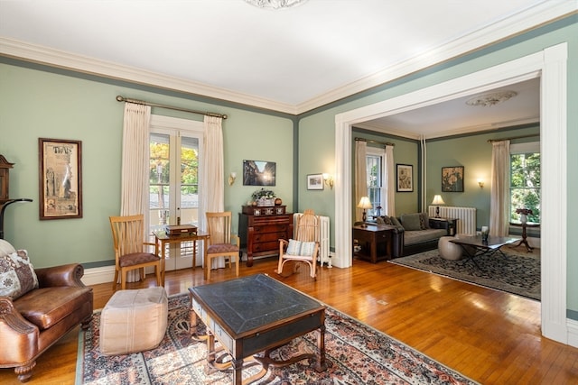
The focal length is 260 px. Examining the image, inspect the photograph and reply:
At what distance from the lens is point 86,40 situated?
331 cm

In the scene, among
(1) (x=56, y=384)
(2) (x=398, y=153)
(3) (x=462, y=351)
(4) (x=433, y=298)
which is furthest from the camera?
(2) (x=398, y=153)

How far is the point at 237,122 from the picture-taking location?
528 centimetres

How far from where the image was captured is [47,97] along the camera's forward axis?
363 cm

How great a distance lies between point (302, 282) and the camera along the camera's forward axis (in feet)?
13.5

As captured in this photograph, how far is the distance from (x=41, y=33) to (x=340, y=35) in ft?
12.0

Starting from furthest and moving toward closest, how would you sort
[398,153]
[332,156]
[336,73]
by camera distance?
[398,153] > [332,156] > [336,73]

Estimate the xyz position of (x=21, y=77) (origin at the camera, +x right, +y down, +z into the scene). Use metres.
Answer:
(-3.55, -1.53, 3.47)

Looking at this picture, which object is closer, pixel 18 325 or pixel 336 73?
pixel 18 325

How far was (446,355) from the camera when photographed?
2279mm

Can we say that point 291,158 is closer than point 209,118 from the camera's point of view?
No

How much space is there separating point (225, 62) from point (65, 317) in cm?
358

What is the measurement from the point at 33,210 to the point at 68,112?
145cm

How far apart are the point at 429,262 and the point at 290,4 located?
4974 mm

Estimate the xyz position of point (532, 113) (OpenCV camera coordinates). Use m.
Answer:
(5.58, -1.82, 6.00)

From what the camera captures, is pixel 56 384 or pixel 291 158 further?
pixel 291 158

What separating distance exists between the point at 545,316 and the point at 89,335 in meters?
4.47

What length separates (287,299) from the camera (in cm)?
218

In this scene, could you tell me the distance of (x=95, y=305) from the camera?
10.6 feet

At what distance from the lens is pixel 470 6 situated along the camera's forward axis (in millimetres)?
2680

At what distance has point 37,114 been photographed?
358 centimetres

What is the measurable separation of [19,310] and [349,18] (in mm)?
4101

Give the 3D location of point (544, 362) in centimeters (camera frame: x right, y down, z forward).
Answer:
(215, 143, 221)
